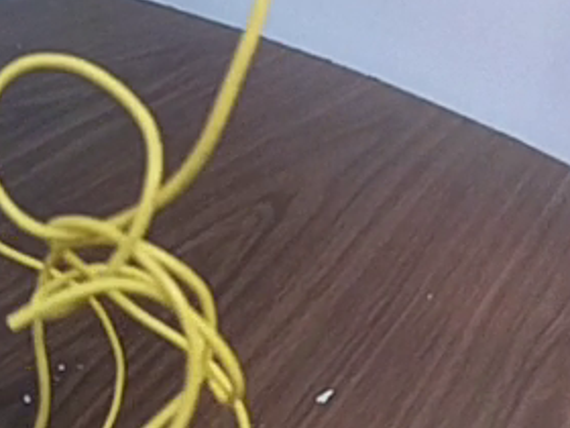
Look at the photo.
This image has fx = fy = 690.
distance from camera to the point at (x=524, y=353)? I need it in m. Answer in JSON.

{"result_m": 0.338}

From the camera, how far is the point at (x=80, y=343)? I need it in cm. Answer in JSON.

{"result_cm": 28.3}

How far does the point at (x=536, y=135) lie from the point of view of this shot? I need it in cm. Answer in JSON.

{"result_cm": 61.3}

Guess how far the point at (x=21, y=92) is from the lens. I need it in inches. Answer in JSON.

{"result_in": 18.6}

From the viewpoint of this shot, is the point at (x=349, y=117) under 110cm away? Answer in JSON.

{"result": true}

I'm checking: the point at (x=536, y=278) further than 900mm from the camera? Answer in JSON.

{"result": false}

